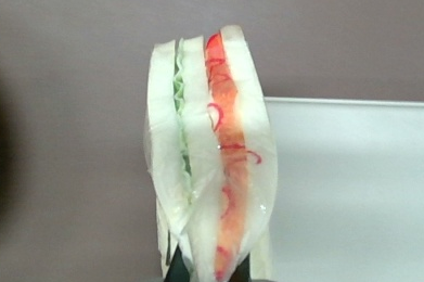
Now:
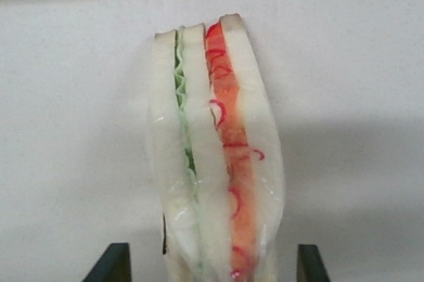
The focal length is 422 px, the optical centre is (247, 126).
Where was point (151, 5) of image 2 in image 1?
[354, 113]
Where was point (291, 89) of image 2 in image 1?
[423, 166]
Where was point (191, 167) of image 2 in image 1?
moved
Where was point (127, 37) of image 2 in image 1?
[338, 128]
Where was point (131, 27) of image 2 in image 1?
[341, 123]
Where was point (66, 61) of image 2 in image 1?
[303, 138]
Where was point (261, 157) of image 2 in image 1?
moved
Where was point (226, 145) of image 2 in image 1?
moved
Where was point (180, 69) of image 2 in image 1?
moved
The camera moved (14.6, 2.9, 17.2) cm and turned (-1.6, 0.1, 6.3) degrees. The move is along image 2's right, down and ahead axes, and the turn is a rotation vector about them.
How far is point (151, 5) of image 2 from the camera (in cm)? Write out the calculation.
In image 1: (354, 113)
Lens distortion: small
Without the rotation = (354, 113) rotated by (1.6, -0.1, -6.3) degrees = (351, 90)
Shift in x = 351 − 151 = 200 px
Pixels from centre = 351 − 247 = 104 px
Depth = (focal length × move right − pixels from centre × move ahead) ÷ shift = (422 × 14.6 − 104 × 17.2) ÷ 200 = (6161.2 − 1788.8) ÷ 200 = 4372.4 ÷ 200 = 21.9 cm
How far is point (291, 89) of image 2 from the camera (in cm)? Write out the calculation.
In image 1: (423, 166)
Lens distortion: small
Without the rotation = (423, 166) rotated by (1.6, -0.1, -6.3) degrees = (425, 135)
Shift in x = 425 − 291 = 134 px
Pixels from centre = 425 − 247 = 178 px
Depth = (focal length × move right − pixels from centre × move ahead) ÷ shift = (422 × 14.6 − 178 × 17.2) ÷ 134 = (6161.2 − 3061.6) ÷ 134 = 3099.6 ÷ 134 = 23.1 cm
